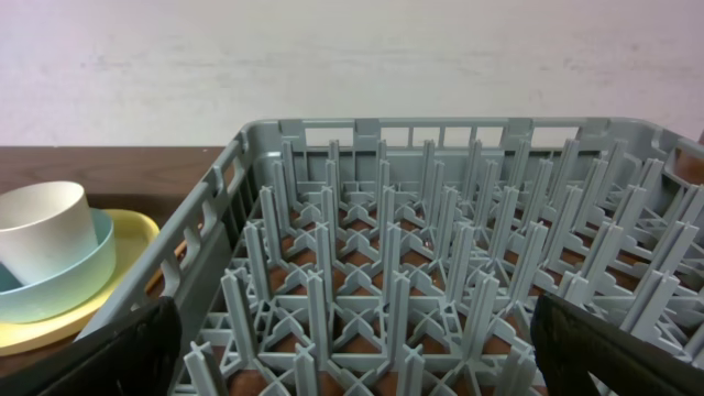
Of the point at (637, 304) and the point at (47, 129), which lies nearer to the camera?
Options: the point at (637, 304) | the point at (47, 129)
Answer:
the point at (637, 304)
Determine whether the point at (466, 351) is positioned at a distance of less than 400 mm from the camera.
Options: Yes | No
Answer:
Yes
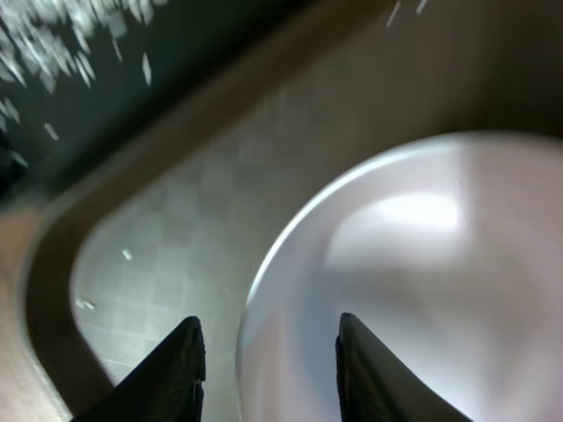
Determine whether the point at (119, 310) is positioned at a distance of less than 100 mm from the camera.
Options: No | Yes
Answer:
No
